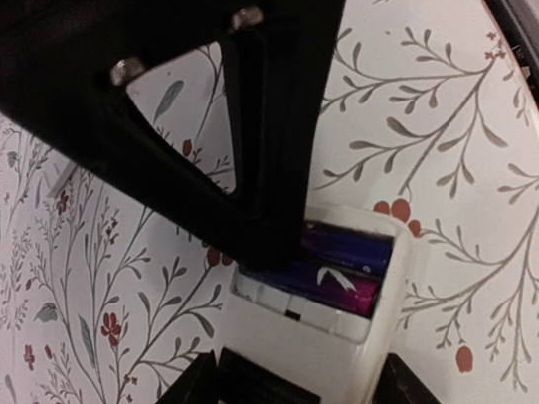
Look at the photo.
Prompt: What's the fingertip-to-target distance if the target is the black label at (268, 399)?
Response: Close to 1.4 cm.

